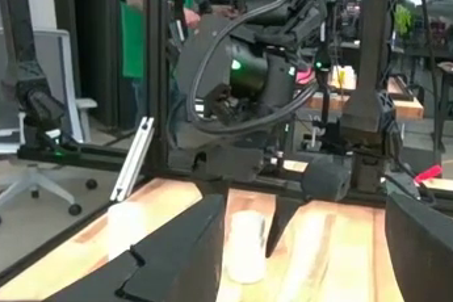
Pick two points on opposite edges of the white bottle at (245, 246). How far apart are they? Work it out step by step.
Actual span: about 7.9 cm
Opposite edges: (245, 210), (245, 282)
Span in pixels = 282 - 210 = 72 px
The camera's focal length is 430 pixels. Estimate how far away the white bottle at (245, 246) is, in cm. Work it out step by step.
Distance = focal length * actual span / span in pixels = 430 * 7.9 / 72 = 47.2 cm
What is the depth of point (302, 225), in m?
0.608
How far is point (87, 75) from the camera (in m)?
3.783
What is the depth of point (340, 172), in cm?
43.1
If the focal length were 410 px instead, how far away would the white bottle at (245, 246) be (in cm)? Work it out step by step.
Distance = focal length * actual span / span in pixels = 410 * 7.9 / 72 = 45.0 cm
